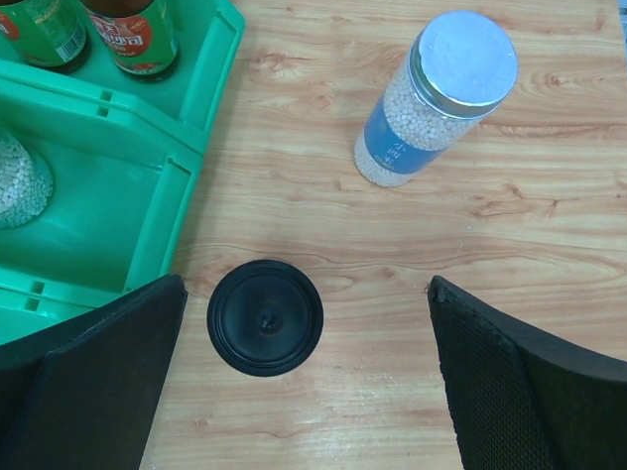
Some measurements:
width of the jar near column 452, row 82?
[A] 4 inches [B] 3 inches [C] 6 inches [D] 2 inches
D
Let me know the depth of the jar near column 452, row 82.
[A] 14 inches [B] 24 inches [C] 9 inches
C
